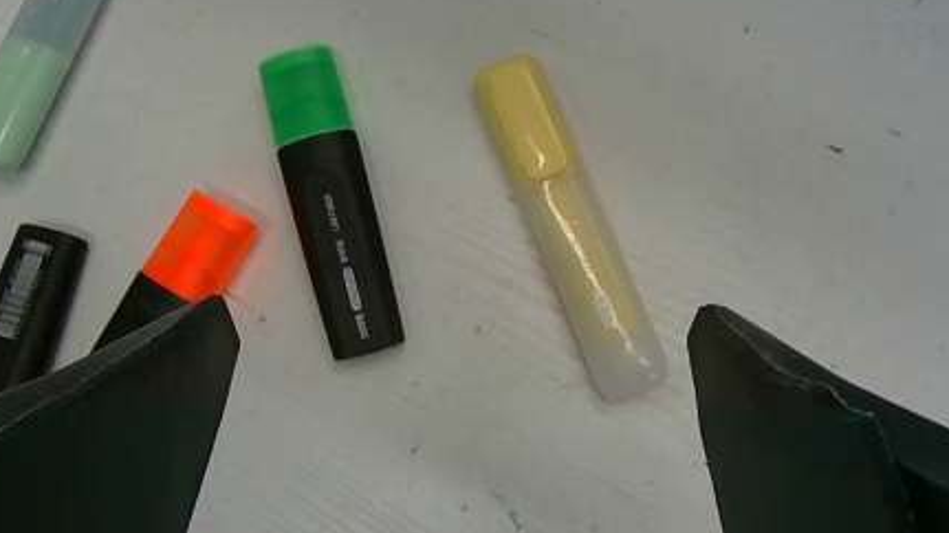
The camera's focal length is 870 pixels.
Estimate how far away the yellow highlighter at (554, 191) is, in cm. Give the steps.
Real size: about 11.7 cm
Edge pixels: (500, 62), (639, 393)
Size in pixels = sqrt((639 - 500)^2 + (393 - 62)^2) = 359 px
Distance = focal length * real size / size in pixels = 870 * 11.7 / 359 = 28.4 cm
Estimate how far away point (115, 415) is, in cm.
10.6
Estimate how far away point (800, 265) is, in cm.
28.4
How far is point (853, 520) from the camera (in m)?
0.085
